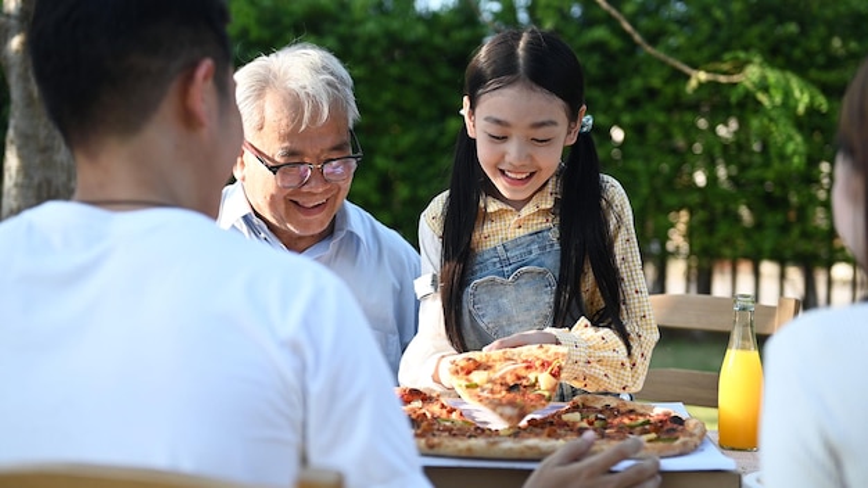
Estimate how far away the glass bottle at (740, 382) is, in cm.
277.1
